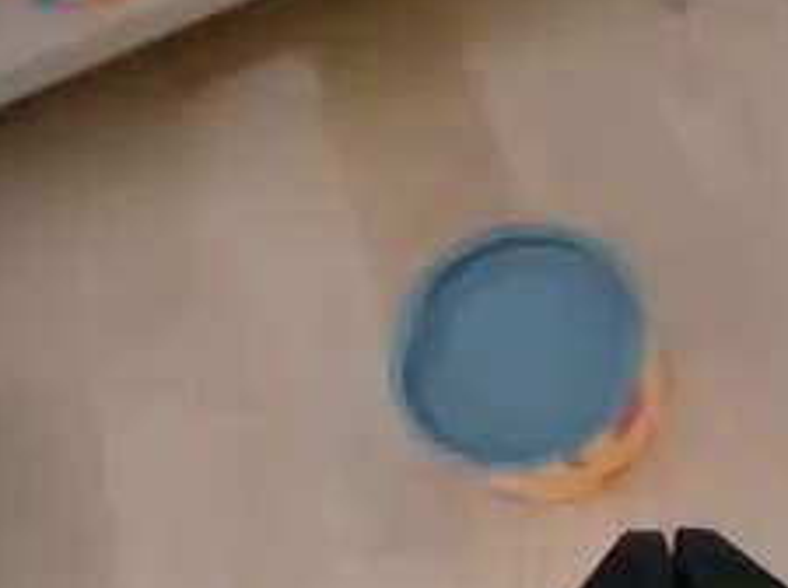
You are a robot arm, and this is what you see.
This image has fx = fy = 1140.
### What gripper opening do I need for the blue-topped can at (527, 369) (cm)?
6.2

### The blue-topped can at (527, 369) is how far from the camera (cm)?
26.8

